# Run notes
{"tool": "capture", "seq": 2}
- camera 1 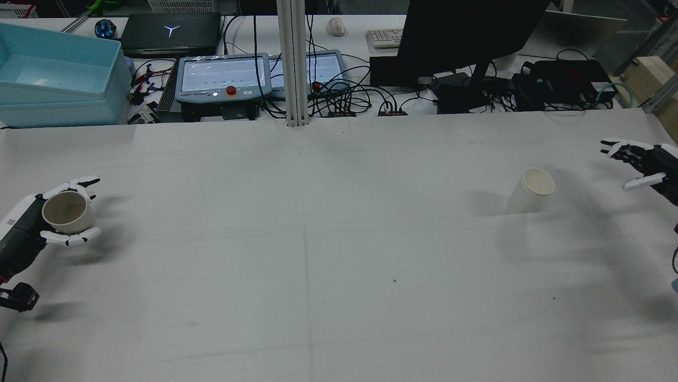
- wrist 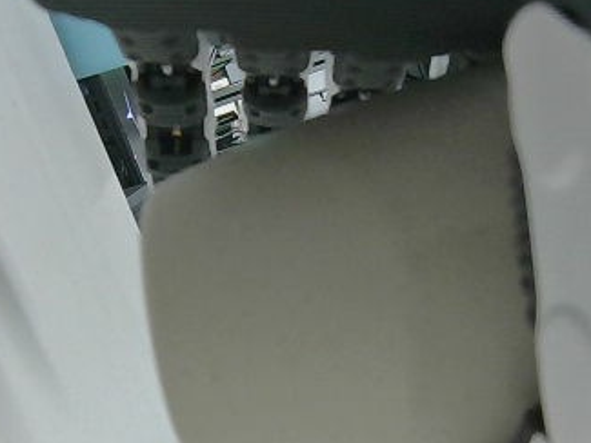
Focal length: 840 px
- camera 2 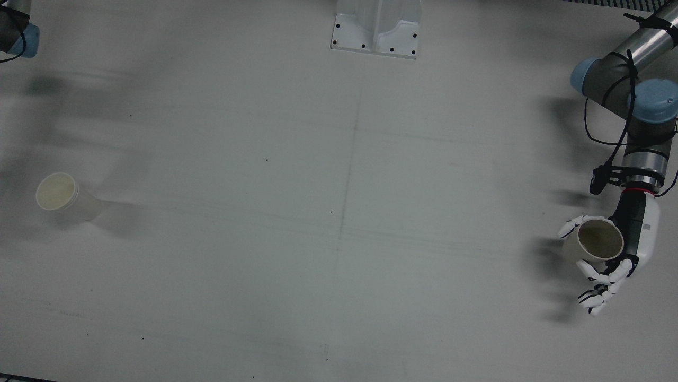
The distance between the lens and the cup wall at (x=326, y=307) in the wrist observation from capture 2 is 102 mm.
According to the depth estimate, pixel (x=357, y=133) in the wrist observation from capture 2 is 107 mm from the camera.
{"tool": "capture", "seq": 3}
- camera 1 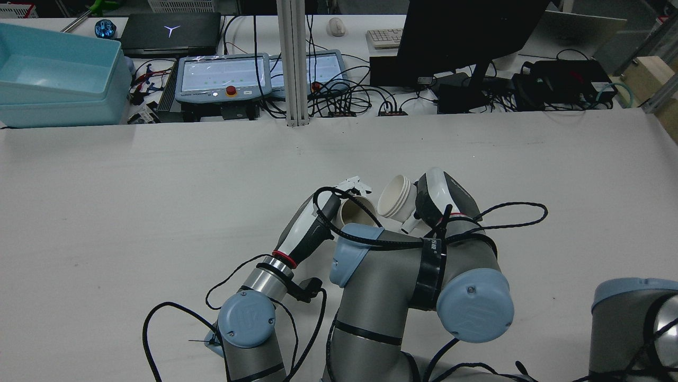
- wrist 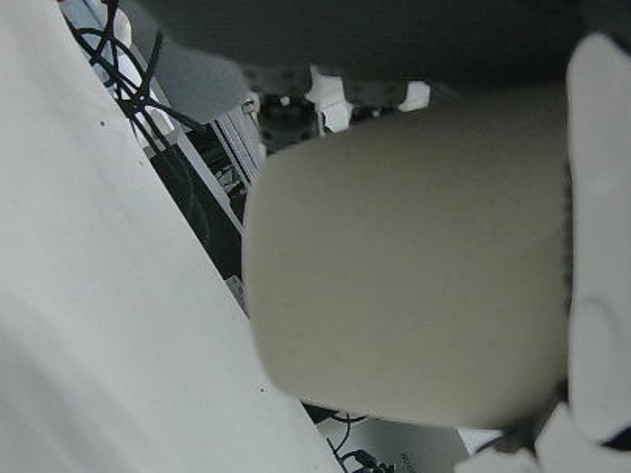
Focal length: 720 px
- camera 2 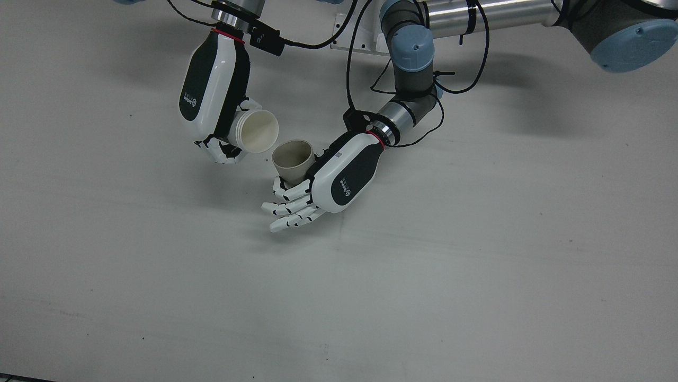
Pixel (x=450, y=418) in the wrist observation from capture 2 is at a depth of 101 mm.
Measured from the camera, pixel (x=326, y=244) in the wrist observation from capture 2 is 103 mm away.
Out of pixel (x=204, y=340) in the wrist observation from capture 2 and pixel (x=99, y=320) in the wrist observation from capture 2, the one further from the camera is pixel (x=99, y=320) in the wrist observation from capture 2.
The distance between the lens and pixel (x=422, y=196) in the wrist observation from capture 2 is 101 mm.
